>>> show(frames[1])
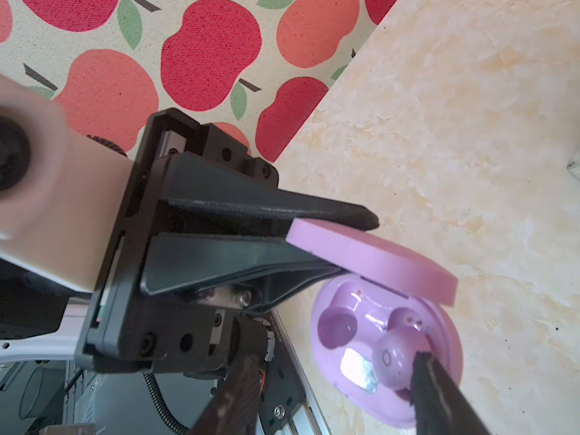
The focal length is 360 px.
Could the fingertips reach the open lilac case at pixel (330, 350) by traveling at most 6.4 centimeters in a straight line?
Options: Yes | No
Yes

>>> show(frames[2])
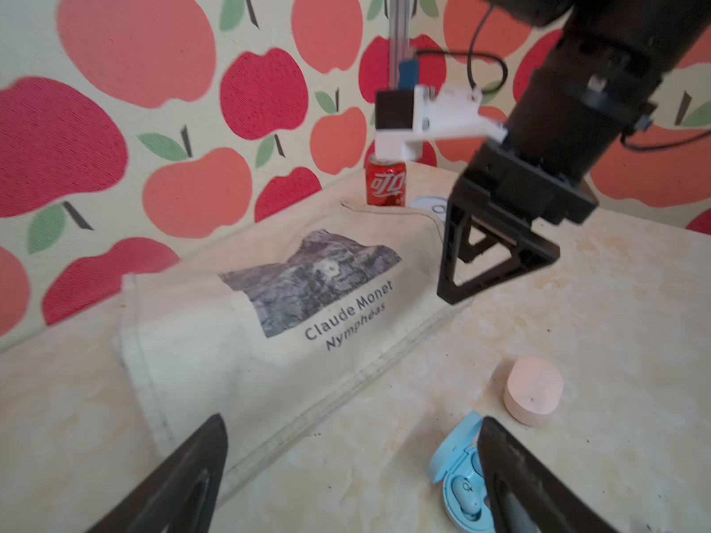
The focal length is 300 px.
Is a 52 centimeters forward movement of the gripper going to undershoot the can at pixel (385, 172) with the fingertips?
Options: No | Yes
No

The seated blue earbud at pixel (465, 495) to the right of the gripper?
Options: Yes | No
Yes

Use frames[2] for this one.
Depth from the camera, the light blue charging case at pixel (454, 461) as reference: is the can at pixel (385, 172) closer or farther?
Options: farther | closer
farther

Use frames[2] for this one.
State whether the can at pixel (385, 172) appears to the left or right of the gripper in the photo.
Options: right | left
right

